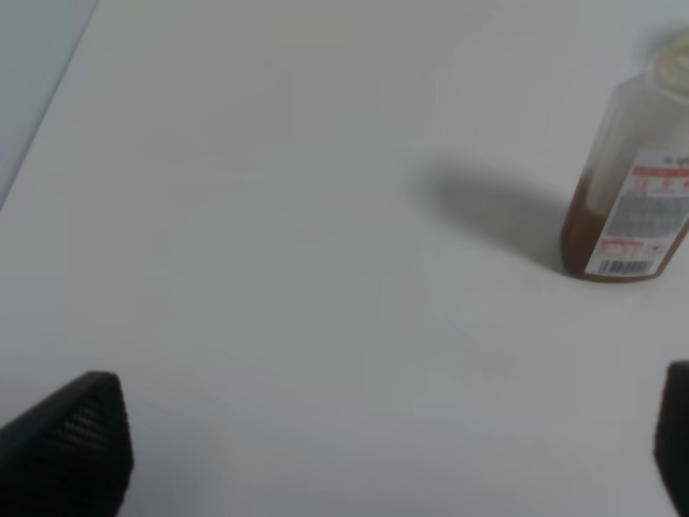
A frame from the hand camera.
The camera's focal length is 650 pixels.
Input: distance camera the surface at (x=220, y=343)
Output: around 38.0 cm
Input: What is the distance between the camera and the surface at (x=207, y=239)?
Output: around 43.0 cm
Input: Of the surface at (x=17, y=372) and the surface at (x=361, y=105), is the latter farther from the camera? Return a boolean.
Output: true
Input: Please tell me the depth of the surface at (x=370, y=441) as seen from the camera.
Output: around 33.8 cm
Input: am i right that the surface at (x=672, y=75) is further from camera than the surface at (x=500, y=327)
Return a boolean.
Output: false
